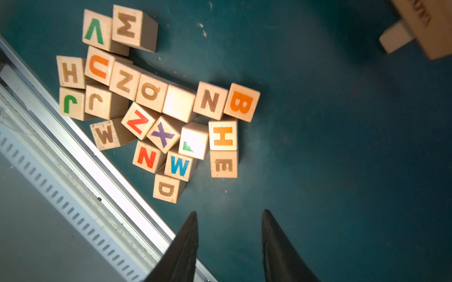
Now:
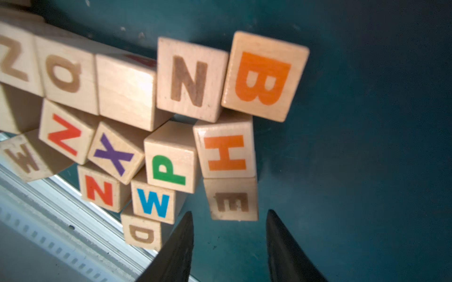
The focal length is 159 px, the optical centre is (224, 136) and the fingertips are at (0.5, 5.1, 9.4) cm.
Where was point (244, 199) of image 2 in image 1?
[230, 163]
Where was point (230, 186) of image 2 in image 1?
[224, 155]
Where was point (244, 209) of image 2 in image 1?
[229, 170]
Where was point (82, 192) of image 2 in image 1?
[135, 158]
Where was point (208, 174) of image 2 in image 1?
[213, 147]
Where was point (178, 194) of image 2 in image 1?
[194, 160]
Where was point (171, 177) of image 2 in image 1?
[192, 149]
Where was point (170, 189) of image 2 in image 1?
[190, 156]
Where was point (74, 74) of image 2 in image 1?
[155, 92]
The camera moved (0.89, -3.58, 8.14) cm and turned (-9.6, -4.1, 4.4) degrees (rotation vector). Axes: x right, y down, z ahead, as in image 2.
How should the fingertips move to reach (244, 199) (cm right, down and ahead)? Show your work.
Same point in image 1: (230, 163)
Lens distortion: small
Corrected for the turn = (230, 163) rotated by (9.6, 4.1, -4.4) degrees = (242, 135)
Parallax in y = 135 − 199 = -64 px
Pixels from centre = 135 − 136 = -1 px
Depth = (focal length × move down − pixels from centre × move ahead) / parallax = (159 × (-3.58) − (-1) × 8.14) / (-64) = (-569.22 − (-8.14)) / (-64) = -561.08 / (-64) = 8.8 cm
Right of the camera ≈ 1.1 cm
Down from the camera ≈ 3.3 cm
From the fingertips = (right, down, depth) − fingertips = (1.1, 3.3, 8.8) − (0.5, 5.1, 9.4) = (0.6, -1.8, -0.6) cm
Between the fingers? no
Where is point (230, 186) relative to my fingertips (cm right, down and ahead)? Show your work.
Same point in image 1: (224, 155)
Lens distortion: small
Corrected for the turn = (224, 155) rotated by (9.6, 4.1, -4.4) degrees = (236, 128)
Parallax in y = 128 − 186 = -58 px
Pixels from centre = 128 − 136 = -8 px
Depth = (focal length × move down − pixels from centre × move ahead) / parallax = (159 × (-3.58) − (-8) × 8.14) / (-58) = (-569.22 − (-65.12)) / (-58) = -504.1 / (-58) = 8.7 cm
Right of the camera = (x − centre x) × depth / focal length = (230 − 224) × 8.7 / 159 = 0.3 cm
Down from the camera = (y − centre y) × depth / focal length = (186 − 136) × 8.7 / 159 = 2.7 cm
From the fingertips = (right, down, depth) − fingertips = (0.3, 2.7, 8.7) − (0.5, 5.1, 9.4) = (-0.2, -2.4, -0.7) cm
Between the fingers? no
